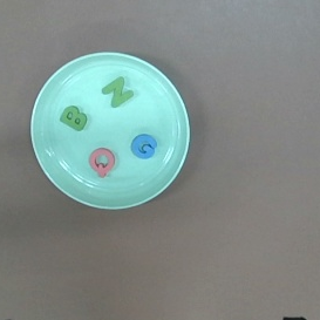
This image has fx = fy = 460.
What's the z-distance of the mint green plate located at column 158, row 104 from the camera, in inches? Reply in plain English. The estimated depth of the mint green plate located at column 158, row 104 from the camera is 22.7 inches.
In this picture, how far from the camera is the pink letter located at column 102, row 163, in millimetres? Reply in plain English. The pink letter located at column 102, row 163 lies at roughly 596 millimetres from the camera.
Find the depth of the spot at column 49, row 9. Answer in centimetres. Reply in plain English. The spot at column 49, row 9 sits 56.4 centimetres from the camera.
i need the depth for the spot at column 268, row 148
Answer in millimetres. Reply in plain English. The depth of the spot at column 268, row 148 is 586 millimetres.
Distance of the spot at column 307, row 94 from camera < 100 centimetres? yep
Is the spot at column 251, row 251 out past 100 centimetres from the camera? nope
